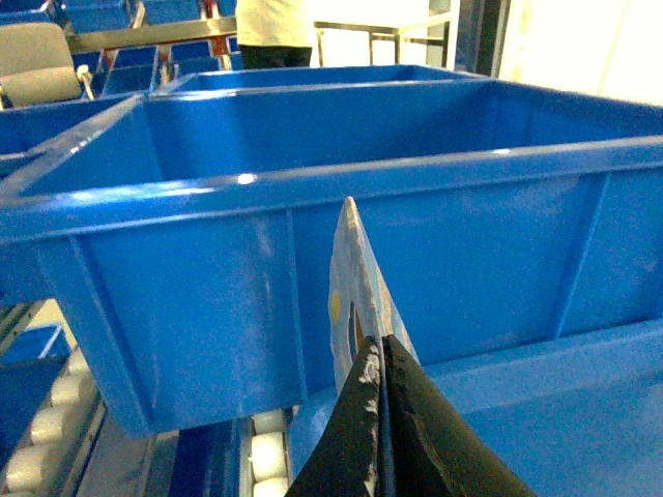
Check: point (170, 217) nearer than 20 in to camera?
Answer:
yes
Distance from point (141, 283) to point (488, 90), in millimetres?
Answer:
534 mm
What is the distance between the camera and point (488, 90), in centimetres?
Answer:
57.7 cm
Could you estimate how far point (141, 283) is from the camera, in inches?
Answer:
8.4 in
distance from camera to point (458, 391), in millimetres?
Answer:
292 mm
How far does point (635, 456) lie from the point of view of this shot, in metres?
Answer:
0.260 m
